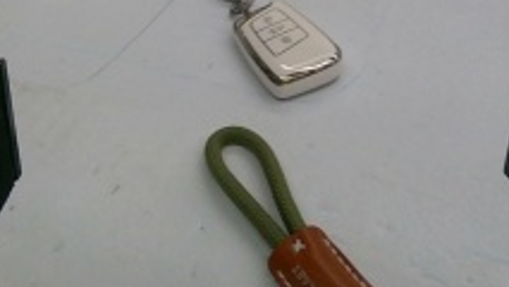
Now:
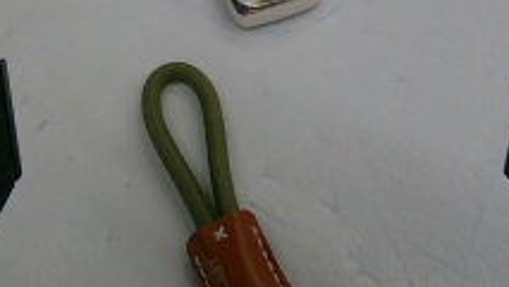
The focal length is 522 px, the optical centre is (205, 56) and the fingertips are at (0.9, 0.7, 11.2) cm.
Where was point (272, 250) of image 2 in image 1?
[346, 256]
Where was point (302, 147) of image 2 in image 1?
[350, 181]
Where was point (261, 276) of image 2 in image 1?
[341, 277]
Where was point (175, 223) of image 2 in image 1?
[252, 253]
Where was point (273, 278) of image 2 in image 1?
[352, 277]
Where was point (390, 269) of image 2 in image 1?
[449, 270]
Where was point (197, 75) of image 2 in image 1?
[250, 134]
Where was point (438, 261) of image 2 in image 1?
[489, 259]
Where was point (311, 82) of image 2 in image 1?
[347, 133]
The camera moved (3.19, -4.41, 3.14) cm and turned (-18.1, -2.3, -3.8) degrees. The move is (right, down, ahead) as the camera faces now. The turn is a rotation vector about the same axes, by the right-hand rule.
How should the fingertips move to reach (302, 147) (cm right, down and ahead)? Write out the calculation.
Same point in image 1: (350, 181)
Lens distortion: small
With the camera's turn undone = (350, 181) rotated by (18.1, 2.3, 3.8) degrees = (366, 24)
Disparity in y = 24 - 147 = -123 px
Pixels from centre = 24 - 56 = -32 px
Depth = (focal length · move down - pixels from centre · move ahead) / disparity = (522 · (-4.41) - (-32) · 3.14) / (-123) = (-2302.02 - (-100.48)) / (-123) = -2201.54 / (-123) = 17.9 cm
Right of the camera = (x - centre x) · depth / focal length = (302 - 205) · 17.9 / 522 = 3.3 cm
Down from the camera = (y - centre y) · depth / focal length = (147 - 56) · 17.9 / 522 = 3.1 cm
From the fingertips = (right, down, depth) - fingertips = (3.3, 3.1, 17.9) - (0.9, 0.7, 11.2) = (2.4, 2.4, 6.7) cm
If I closed now, would that point be between the fingertips? no
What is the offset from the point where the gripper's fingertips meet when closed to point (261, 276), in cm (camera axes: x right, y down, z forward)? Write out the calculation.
Same point in image 1: (341, 277)
Lens distortion: small
With the camera's turn undone = (341, 277) rotated by (18.1, 2.3, 3.8) degrees = (343, 110)
Disparity in y = 110 - 276 = -166 px
Pixels from centre = 110 - 56 = 54 px
Depth = (focal length · move down - pixels from centre · move ahead) / disparity = (522 · (-4.41) - 54 · 3.14) / (-166) = (-2302.02 - 169.56) / (-166) = -2471.58 / (-166) = 14.9 cm
Right of the camera = (x - centre x) · depth / focal length = (261 - 205) · 14.9 / 522 = 1.6 cm
Down from the camera = (y - centre y) · depth / focal length = (276 - 56) · 14.9 / 522 = 6.3 cm
From the fingertips = (right, down, depth) - fingertips = (1.6, 6.3, 14.9) - (0.9, 0.7, 11.2) = (0.7, 5.6, 3.7) cm
If I closed now, would that point be between the fingertips? no
